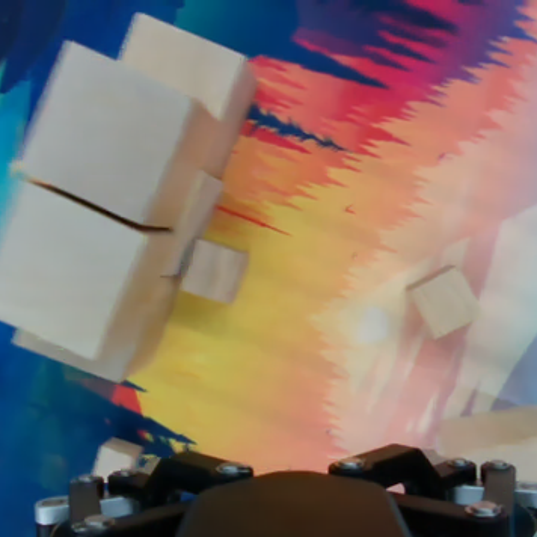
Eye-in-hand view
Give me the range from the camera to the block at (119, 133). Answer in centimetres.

28.9cm

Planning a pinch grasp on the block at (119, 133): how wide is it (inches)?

3.0in

